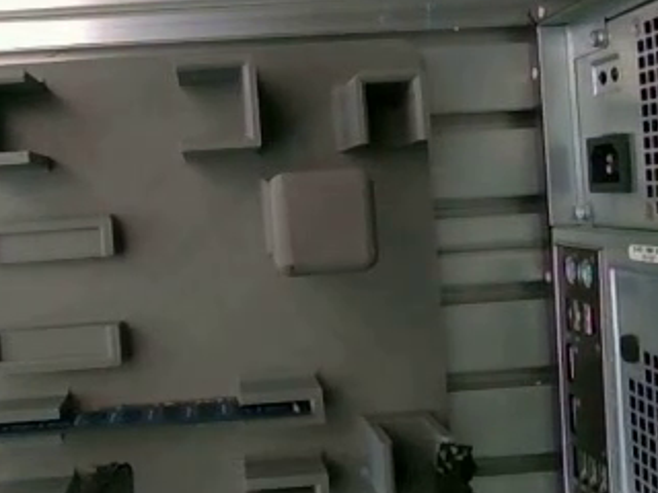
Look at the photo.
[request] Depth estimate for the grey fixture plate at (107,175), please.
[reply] 365 millimetres
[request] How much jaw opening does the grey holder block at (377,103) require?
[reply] 40 millimetres
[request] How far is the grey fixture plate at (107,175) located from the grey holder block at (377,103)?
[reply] 123 millimetres
